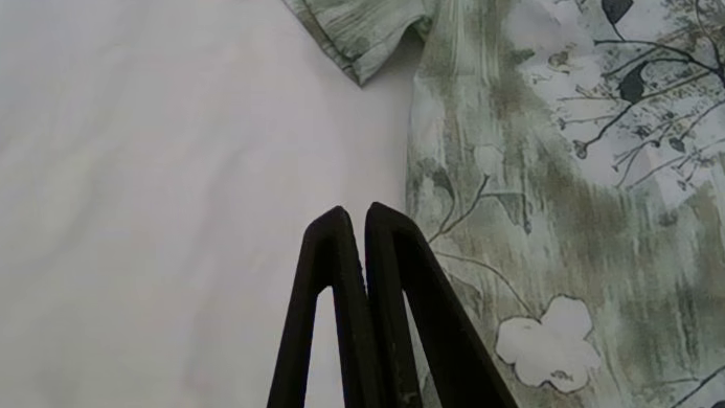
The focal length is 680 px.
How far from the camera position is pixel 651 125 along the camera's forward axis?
1.186 ft

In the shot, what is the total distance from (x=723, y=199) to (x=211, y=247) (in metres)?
0.246

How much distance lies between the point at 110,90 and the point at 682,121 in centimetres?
30.2

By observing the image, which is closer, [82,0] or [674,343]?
[674,343]

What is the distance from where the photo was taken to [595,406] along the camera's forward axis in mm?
286

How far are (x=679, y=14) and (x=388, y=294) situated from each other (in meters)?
0.339

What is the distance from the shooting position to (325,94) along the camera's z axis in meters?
0.373

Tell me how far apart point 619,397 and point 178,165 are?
23.4 centimetres

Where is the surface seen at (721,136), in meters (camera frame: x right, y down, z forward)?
(0.179, -0.033, 0.364)

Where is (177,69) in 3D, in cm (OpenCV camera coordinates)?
(-10.5, -7.6, 38.2)

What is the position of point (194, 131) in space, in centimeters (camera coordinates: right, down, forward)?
(-9.0, -3.8, 35.9)

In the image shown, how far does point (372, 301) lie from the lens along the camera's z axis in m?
0.109

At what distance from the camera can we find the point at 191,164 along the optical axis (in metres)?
0.348

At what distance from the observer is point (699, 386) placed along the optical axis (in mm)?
293

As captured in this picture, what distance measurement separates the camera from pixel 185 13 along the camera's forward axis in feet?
1.332

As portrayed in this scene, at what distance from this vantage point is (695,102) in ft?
1.219

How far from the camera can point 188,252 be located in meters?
0.321

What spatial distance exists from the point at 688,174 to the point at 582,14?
99 millimetres

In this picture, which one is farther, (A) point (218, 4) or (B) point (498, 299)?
(A) point (218, 4)

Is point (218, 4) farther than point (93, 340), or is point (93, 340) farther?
point (218, 4)

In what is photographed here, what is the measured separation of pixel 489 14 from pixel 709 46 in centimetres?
11.5
